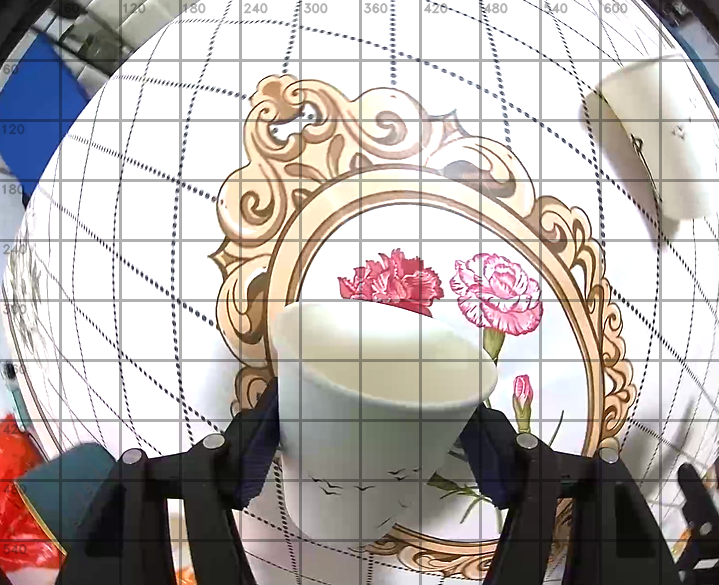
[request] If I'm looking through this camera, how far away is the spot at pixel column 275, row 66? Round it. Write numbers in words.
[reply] Fifteen centimetres
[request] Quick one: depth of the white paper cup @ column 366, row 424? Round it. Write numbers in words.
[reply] Seven centimetres
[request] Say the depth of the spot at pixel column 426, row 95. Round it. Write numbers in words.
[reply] Fourteen centimetres
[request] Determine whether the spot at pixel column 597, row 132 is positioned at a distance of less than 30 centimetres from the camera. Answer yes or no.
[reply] Yes
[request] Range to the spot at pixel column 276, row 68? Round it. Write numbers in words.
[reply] Fifteen centimetres
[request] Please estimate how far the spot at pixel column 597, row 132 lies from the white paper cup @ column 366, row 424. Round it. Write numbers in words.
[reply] Twenty-two centimetres
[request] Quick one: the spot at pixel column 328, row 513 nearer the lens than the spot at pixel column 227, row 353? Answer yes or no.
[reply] Yes
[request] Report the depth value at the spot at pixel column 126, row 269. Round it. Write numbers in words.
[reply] Seventeen centimetres
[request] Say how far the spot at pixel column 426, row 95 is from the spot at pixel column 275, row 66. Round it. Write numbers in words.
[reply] Ten centimetres
